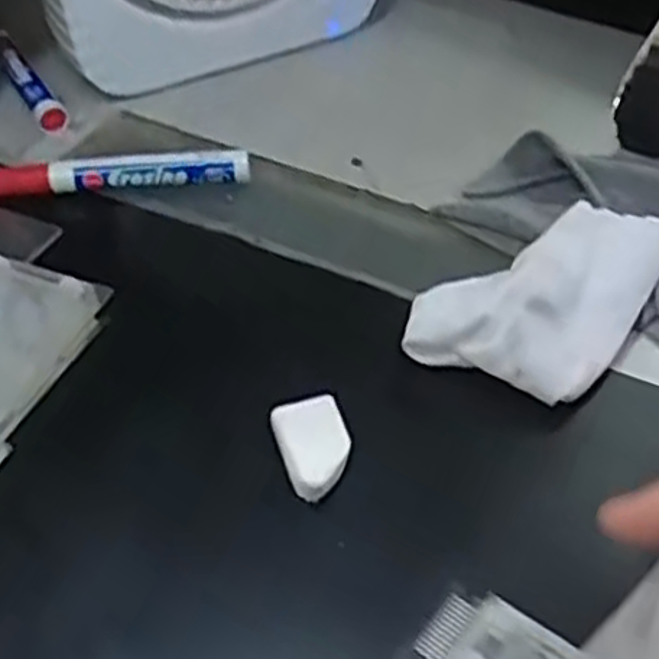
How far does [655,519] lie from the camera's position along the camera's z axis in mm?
252

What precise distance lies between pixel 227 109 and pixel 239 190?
8.6 centimetres

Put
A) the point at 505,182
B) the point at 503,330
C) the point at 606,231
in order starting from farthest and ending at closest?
the point at 505,182 → the point at 606,231 → the point at 503,330

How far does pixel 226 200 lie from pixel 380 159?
8.5cm

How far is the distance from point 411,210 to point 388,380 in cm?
12.2

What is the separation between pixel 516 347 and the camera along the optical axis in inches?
14.89

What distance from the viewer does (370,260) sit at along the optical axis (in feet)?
1.481

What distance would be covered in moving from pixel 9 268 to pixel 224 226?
100 mm

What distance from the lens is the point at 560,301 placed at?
0.390 m

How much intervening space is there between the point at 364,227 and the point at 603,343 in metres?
0.139

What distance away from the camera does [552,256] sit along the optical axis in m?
0.400

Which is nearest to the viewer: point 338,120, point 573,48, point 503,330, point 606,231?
point 503,330

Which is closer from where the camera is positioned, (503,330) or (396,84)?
(503,330)

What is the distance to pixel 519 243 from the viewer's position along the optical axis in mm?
453

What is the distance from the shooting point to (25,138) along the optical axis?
545 millimetres

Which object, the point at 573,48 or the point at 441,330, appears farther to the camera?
the point at 573,48

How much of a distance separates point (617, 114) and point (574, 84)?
3.23 inches

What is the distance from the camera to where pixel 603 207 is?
447 mm

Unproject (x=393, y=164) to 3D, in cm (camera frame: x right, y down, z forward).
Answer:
(3.4, -8.8, 51.1)

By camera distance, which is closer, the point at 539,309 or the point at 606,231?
the point at 539,309

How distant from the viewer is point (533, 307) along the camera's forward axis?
1.258 feet

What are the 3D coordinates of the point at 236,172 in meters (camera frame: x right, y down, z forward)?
(-0.047, -0.080, 0.493)

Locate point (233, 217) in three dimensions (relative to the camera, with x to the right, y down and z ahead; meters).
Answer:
(-0.047, -0.055, 0.480)
